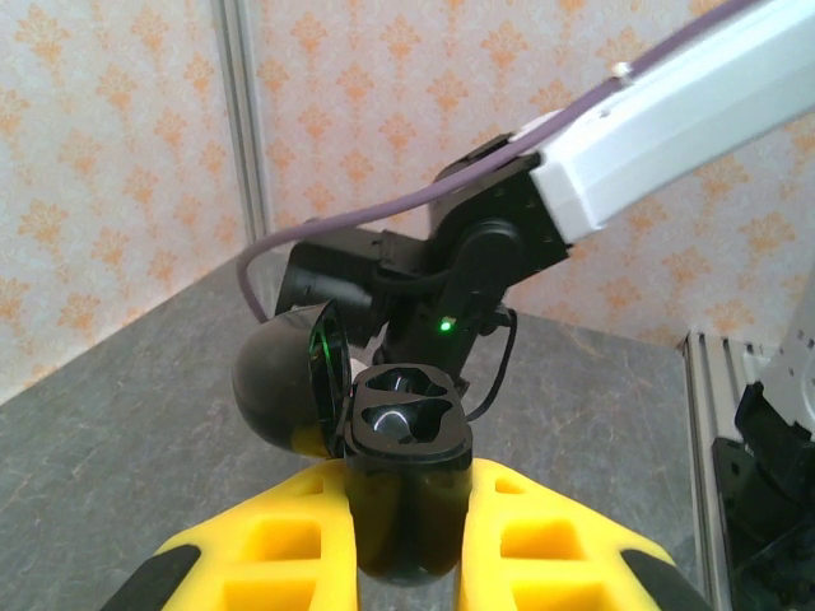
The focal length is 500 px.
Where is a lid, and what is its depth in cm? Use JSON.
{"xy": [293, 363], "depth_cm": 7.1}
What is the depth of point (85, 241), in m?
0.628
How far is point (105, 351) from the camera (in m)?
0.630
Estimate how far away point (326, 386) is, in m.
0.077
